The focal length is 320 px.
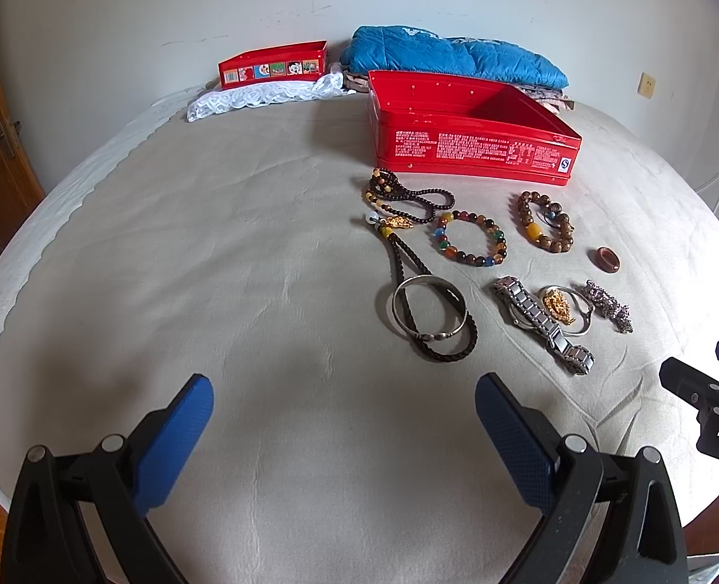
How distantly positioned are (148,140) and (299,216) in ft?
1.457

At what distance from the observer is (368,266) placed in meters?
0.234

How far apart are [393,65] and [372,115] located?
9.38 inches

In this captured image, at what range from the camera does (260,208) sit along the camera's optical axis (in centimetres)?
28.3

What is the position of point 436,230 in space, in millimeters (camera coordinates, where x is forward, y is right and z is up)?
(258, 64, 52)

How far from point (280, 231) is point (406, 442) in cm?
19.1

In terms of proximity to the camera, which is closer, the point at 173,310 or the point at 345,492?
the point at 345,492

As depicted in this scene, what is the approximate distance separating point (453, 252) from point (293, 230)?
13.2 cm

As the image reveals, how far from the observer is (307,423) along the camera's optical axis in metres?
0.161

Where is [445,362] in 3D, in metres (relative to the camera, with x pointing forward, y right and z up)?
(0.184, 0.052, -0.042)

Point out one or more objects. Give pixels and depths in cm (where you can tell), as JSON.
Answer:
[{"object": "silver bangle", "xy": [428, 306]}, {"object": "folded blue quilt", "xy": [452, 55], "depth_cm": 47.7}, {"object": "dark beaded necklace", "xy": [407, 198]}, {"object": "multicoloured bead bracelet", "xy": [469, 239]}]

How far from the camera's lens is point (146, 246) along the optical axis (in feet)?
0.834

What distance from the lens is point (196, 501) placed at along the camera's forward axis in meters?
0.127

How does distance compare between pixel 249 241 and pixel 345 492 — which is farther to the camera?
pixel 249 241

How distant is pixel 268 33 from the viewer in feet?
2.055

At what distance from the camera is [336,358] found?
187mm

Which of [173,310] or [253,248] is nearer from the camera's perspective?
[173,310]

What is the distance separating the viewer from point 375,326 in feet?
0.660
